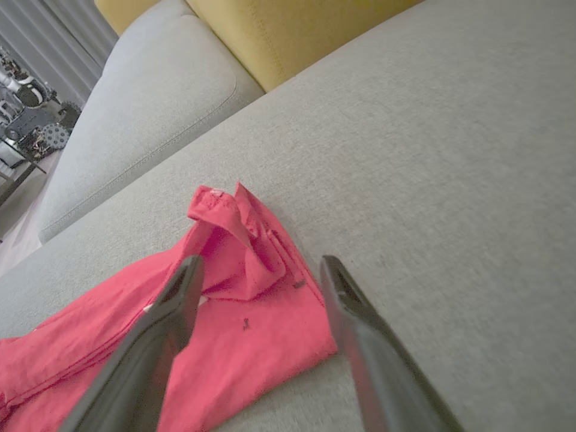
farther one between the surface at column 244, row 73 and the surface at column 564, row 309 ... surface at column 244, row 73
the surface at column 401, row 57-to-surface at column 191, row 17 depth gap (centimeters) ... 90.6
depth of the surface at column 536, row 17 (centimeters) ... 25.5
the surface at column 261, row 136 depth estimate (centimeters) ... 30.0
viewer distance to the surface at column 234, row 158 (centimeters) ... 29.4
